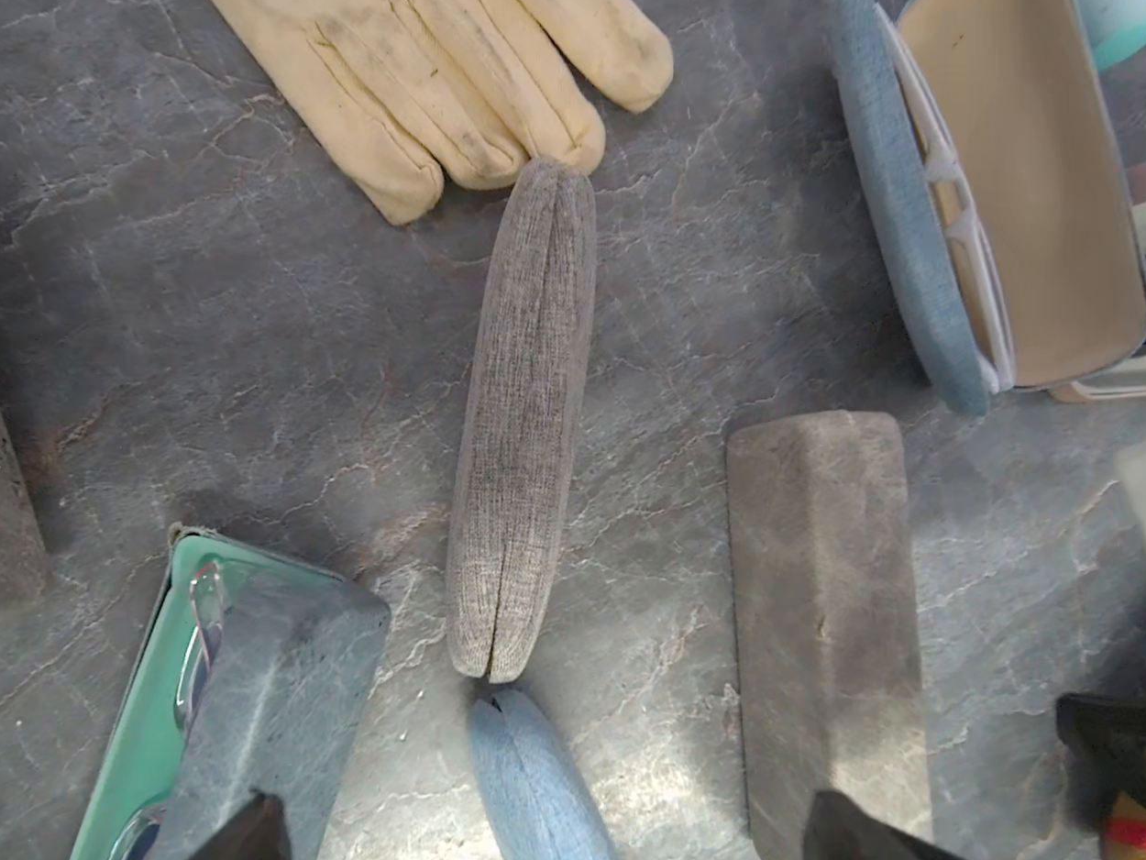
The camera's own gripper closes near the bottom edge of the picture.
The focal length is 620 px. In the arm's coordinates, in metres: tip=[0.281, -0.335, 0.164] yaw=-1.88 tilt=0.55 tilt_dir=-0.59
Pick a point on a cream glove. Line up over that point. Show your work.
Cream glove: pixel (456, 61)
Spot straight below the gripper: (479, 675)
Gap right in the image ~ -0.007 m
Gap up in the image ~ 0.205 m
Image right, in the arm's axes = (cos(yaw), sin(yaw)) = (cos(-1.88), sin(-1.88)) = (-0.304, -0.953)
Image up, in the arm's axes = (-sin(yaw), cos(yaw)) = (0.953, -0.304)
Move = gap right * image right + gap up * image up = -0.007 * (-0.304, -0.953) + 0.205 * (0.953, -0.304) = (0.197, -0.056) m
Goal = tip + move = (0.281, -0.335) + (0.197, -0.056) = (0.478, -0.391) m
Distance to move = sqrt(0.197**2 + (-0.056)**2) = 0.205 m
Lined up before the move (within 0.02 m)? 0.205 >= 0.02, so no
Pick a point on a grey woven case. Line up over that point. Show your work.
Grey woven case: pixel (523, 413)
Spot straight below the gripper: (479, 675)
Gap right in the image ~ 0.012 m
Gap up in the image ~ 0.074 m
Image right, in the arm's axes = (cos(yaw), sin(yaw)) = (cos(-1.88), sin(-1.88)) = (-0.304, -0.953)
Image up, in the arm's axes = (-sin(yaw), cos(yaw)) = (0.953, -0.304)
Move = gap right * image right + gap up * image up = 0.012 * (-0.304, -0.953) + 0.074 * (0.953, -0.304) = (0.067, -0.034) m
Goal = tip + move = (0.281, -0.335) + (0.067, -0.034) = (0.348, -0.369) m
Distance to move = sqrt(0.067**2 + (-0.034)**2) = 0.075 m
Lined up before the move (within 0.02 m)? 0.075 >= 0.02, so no
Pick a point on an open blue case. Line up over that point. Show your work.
Open blue case: pixel (979, 176)
Spot straight below the gripper: (479, 675)
Gap right in the image ~ 0.196 m
Gap up in the image ~ 0.170 m
Image right, in the arm's axes = (cos(yaw), sin(yaw)) = (cos(-1.88), sin(-1.88)) = (-0.304, -0.953)
Image up, in the arm's axes = (-sin(yaw), cos(yaw)) = (0.953, -0.304)
Move = gap right * image right + gap up * image up = 0.196 * (-0.304, -0.953) + 0.170 * (0.953, -0.304) = (0.102, -0.238) m
Goal = tip + move = (0.281, -0.335) + (0.102, -0.238) = (0.383, -0.573) m
Distance to move = sqrt(0.102**2 + (-0.238)**2) = 0.259 m
Lined up before the move (within 0.02 m)? 0.259 >= 0.02, so no
